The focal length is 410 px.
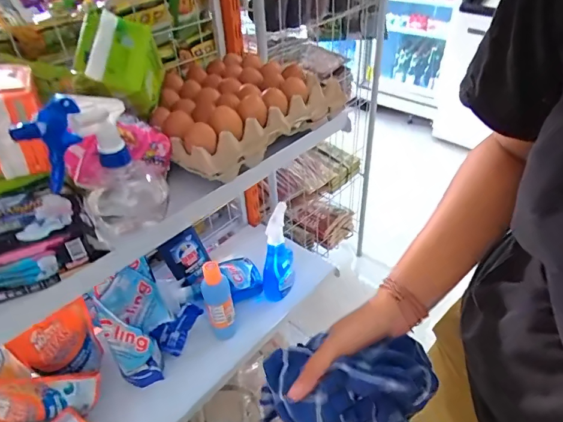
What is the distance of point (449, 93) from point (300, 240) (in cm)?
129.2

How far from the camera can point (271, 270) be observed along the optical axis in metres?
0.860

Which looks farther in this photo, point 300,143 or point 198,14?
point 198,14

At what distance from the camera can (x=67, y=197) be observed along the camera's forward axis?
0.455 metres

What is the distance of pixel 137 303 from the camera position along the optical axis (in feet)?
2.692

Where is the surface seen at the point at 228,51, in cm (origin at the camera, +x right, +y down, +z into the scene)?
(-10.1, -30.6, 79.3)

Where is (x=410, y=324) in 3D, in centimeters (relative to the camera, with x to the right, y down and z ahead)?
(12.6, 11.1, 39.2)

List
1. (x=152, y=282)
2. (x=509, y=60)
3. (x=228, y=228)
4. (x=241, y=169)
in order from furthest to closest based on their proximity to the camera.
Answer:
(x=228, y=228)
(x=152, y=282)
(x=241, y=169)
(x=509, y=60)

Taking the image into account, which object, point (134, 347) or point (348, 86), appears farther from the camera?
point (348, 86)

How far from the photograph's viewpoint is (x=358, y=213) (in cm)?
150.4

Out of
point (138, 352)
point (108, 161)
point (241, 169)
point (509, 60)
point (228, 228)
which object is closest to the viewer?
point (509, 60)

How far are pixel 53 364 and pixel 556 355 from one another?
0.744 meters

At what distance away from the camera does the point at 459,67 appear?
2.021 m

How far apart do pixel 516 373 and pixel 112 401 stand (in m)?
0.685

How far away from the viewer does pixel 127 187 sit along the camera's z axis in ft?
1.574

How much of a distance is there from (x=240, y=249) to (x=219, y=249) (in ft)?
0.229

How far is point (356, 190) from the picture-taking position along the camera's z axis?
1421 millimetres

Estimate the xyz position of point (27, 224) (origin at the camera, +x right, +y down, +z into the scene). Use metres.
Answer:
(-0.249, 0.013, 0.419)

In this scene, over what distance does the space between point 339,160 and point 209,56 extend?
583 millimetres

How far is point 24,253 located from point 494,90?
442 mm

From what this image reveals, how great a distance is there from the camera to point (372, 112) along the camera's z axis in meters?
1.303

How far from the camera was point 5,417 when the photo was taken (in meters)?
0.672

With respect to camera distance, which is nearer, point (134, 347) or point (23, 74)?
point (23, 74)
